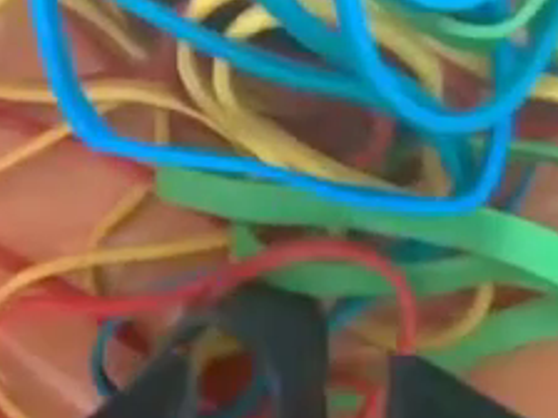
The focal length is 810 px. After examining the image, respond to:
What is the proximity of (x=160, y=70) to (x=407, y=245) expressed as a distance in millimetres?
43

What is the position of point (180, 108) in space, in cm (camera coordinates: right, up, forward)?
(-1.4, 1.4, 11.5)

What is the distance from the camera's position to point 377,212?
0.353 ft

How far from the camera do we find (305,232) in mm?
116

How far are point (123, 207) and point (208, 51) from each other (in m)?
0.036

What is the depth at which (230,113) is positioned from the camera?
112 millimetres

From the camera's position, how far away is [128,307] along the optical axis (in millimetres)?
127

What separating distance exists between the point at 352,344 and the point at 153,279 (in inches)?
1.32

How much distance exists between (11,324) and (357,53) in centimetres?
8.1

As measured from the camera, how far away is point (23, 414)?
0.139m

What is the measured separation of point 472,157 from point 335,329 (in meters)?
0.035

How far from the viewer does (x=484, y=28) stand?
96 millimetres

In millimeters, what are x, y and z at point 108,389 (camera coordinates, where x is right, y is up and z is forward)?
(-29, -31, 136)

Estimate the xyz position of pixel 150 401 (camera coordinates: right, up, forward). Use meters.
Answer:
(-0.013, -0.019, 0.080)

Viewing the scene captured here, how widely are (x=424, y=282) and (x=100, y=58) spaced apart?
5.7 centimetres

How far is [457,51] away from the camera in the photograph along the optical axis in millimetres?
100

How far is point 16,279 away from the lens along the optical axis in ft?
0.434

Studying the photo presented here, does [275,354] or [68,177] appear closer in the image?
[275,354]

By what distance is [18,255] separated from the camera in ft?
0.439

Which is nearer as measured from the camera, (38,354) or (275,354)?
(275,354)
